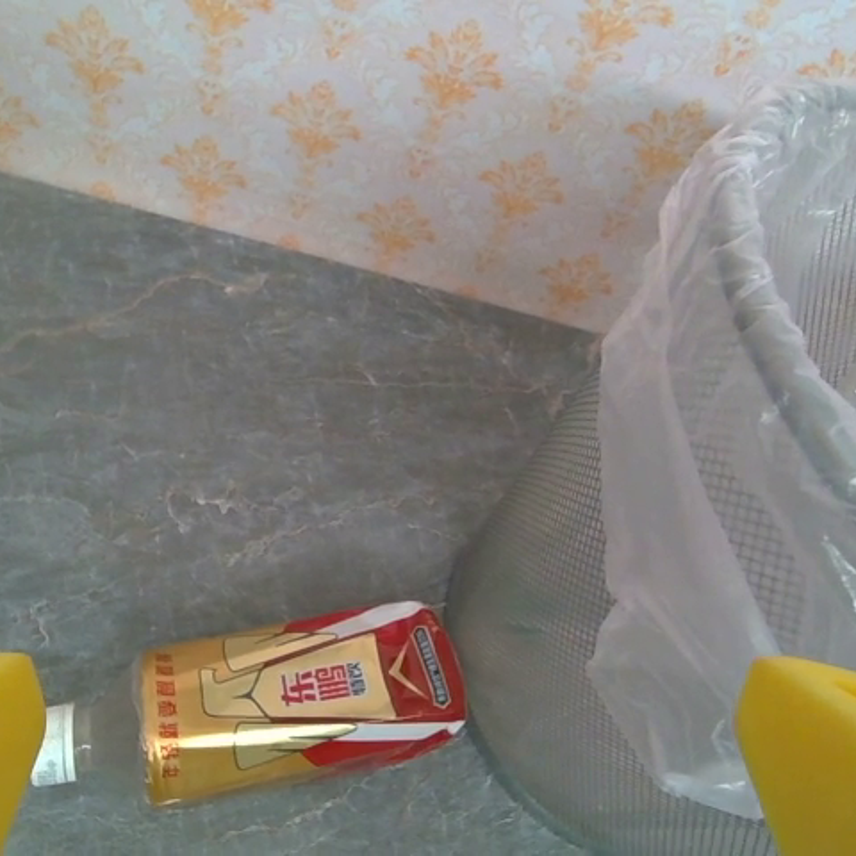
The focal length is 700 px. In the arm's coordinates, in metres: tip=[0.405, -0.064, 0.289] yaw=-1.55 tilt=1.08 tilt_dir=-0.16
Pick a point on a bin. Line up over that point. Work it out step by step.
Bin: at (657, 589)
Where the gripper would land: (206, 840)
Error right in the image ≈ 0.092 m
Error up in the image ≈ 0.045 m
Image right, in the arm's axes = (cos(yaw), sin(yaw)) = (cos(-1.55), sin(-1.55)) = (0.021, -1.000)
Image up, in the arm's axes = (-sin(yaw), cos(yaw)) = (1.000, 0.021)
Move = error right × image right + error up × image up = 0.092 × (0.021, -1.000) + 0.045 × (1.000, 0.021) = (0.047, -0.091) m
Target = tip + move = (0.405, -0.064) + (0.047, -0.091) = (0.452, -0.155) m
Distance to move = √(0.047² + (-0.091)²) = 0.102 m
Lined up before moving (within 0.02 m)? 0.102 ≥ 0.02, so no
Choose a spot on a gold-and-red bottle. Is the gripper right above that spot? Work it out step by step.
Gold-and-red bottle: at (291, 696)
Where the gripper would land: (206, 840)
Error right in the image ≈ 0.023 m
Error up in the image ≈ 0.049 m
Image right, in the arm's axes = (cos(yaw), sin(yaw)) = (cos(-1.55), sin(-1.55)) = (0.021, -1.000)
Image up, in the arm's axes = (-sin(yaw), cos(yaw)) = (1.000, 0.021)
Move = error right × image right + error up × image up = 0.023 × (0.021, -1.000) + 0.049 × (1.000, 0.021) = (0.049, -0.022) m
Target = tip + move = (0.405, -0.064) + (0.049, -0.022) = (0.454, -0.086) m
Distance to move = √(0.049² + (-0.022)²) = 0.054 m
Lined up (within 0.02 m)? 0.054 ≥ 0.02, so no
